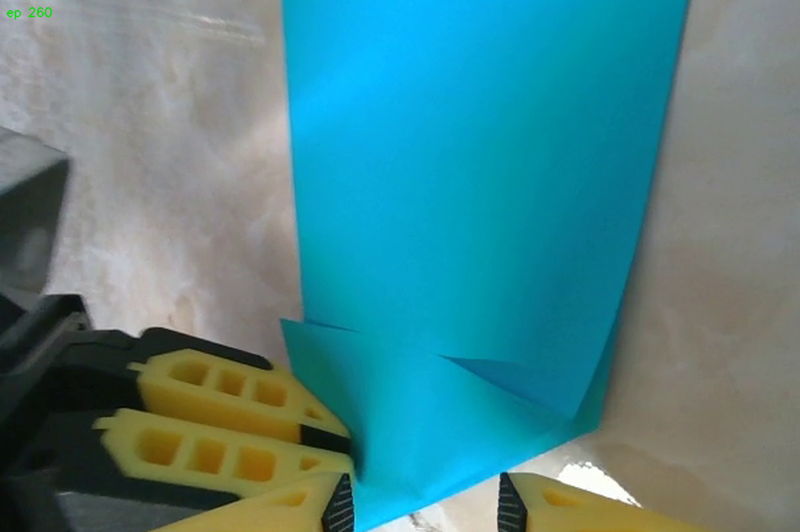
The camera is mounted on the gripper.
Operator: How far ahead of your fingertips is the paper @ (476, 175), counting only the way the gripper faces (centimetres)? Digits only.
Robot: 3.6
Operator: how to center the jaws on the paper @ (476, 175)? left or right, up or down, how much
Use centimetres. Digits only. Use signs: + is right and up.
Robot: +1.0, +5.0
